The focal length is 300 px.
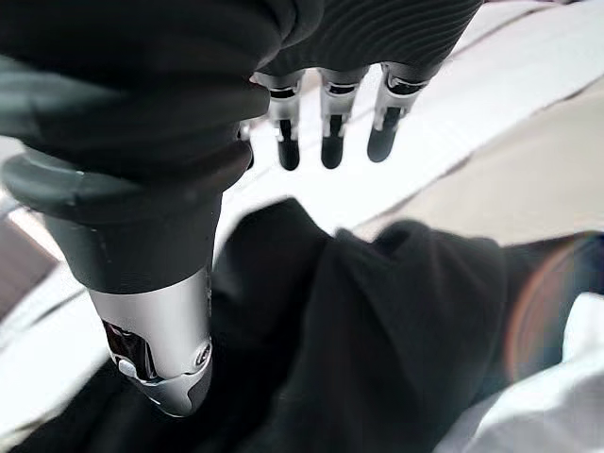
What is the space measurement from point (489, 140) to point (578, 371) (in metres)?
0.321

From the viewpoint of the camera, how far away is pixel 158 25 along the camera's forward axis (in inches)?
1.53

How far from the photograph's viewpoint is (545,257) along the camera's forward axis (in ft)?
0.683

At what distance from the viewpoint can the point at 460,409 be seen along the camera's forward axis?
15.1 cm

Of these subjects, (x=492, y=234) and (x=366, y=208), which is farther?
(x=366, y=208)

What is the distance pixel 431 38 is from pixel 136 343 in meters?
0.117

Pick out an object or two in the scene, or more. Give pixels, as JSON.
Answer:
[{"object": "black fabric", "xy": [359, 330]}]

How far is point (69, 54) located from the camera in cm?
3.7

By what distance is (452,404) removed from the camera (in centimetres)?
15.0

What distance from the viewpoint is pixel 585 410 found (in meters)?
0.133

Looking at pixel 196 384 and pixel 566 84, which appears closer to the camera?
pixel 196 384

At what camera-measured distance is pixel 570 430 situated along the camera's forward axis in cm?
13.2

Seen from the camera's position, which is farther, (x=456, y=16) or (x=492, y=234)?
(x=492, y=234)

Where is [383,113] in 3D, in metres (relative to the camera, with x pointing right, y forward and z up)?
(0.049, 0.153, 0.066)

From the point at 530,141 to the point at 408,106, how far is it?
29.0 cm

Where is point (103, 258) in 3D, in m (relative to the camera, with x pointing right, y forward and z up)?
(-0.035, 0.056, -0.003)

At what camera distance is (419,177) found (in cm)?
39.6

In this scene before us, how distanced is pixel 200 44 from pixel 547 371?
21.1 cm
